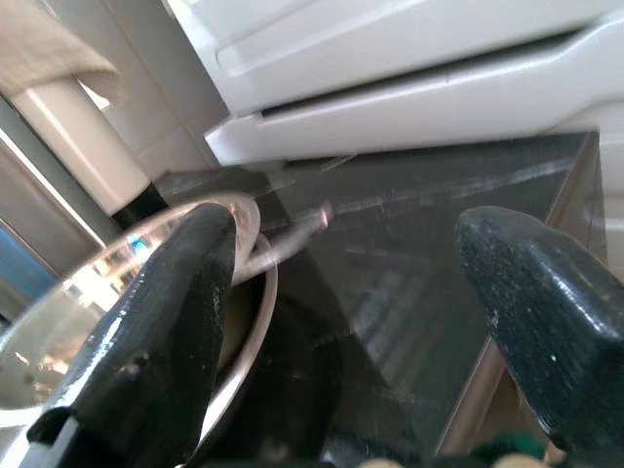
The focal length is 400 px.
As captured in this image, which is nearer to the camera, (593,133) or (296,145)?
(593,133)

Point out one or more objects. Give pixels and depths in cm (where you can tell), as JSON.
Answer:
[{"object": "bowl", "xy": [68, 302], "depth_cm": 23.2}, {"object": "spoon handle", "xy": [293, 231]}]

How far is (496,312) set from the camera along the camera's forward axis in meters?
0.083

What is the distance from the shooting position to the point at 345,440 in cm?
13.9

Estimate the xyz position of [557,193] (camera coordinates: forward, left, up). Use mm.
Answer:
(204, -126, 17)

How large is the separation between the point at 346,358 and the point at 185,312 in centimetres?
11.8

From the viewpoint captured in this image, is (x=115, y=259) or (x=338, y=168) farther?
(x=338, y=168)

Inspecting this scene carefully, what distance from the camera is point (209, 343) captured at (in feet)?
0.236

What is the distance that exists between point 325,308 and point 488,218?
0.410 feet

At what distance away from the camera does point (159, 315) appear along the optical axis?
0.201 ft

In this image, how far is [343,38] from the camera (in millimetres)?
335

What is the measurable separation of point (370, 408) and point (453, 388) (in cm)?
3.1

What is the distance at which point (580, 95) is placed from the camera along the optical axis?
0.248 metres

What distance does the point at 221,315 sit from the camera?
0.259ft

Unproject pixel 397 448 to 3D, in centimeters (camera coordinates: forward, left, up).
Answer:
(13.0, -2.7, -7.3)

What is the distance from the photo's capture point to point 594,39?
0.229m

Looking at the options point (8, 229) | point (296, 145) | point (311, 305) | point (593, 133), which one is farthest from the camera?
point (296, 145)

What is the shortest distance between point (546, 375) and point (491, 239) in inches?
1.10
